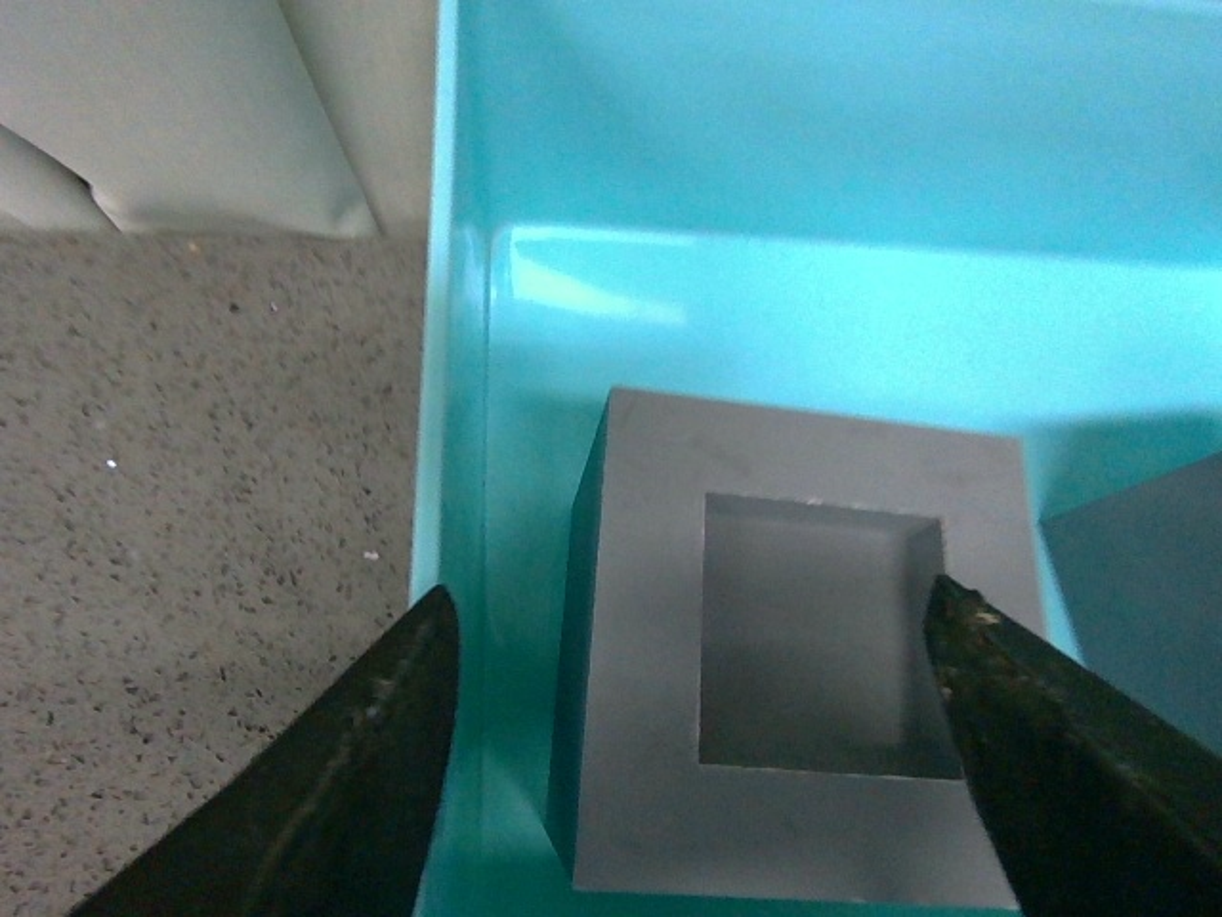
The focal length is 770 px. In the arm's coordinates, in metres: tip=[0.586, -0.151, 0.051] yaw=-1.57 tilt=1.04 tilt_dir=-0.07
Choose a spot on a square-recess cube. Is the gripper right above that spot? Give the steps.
Square-recess cube: pixel (753, 746)
Where the gripper would land: (641, 671)
Offset right in the image ≈ 0.022 m
Offset up in the image ≈ -0.010 m
Image right, in the arm's axes = (cos(yaw), sin(yaw)) = (cos(-1.57), sin(-1.57)) = (0.001, -1.000)
Image up, in the arm's axes = (-sin(yaw), cos(yaw)) = (1.000, 0.001)
Move = offset right × image right + offset up × image up = 0.022 × (0.001, -1.000) + (-0.010) × (1.000, 0.001) = (-0.010, -0.022) m
New position = tip + move = (0.586, -0.151) + (-0.010, -0.022) = (0.576, -0.173) m
Length of the move = √((-0.010)² + (-0.022)²) = 0.024 m
Lined up (within 0.02 m)? 0.024 ≥ 0.02, so no
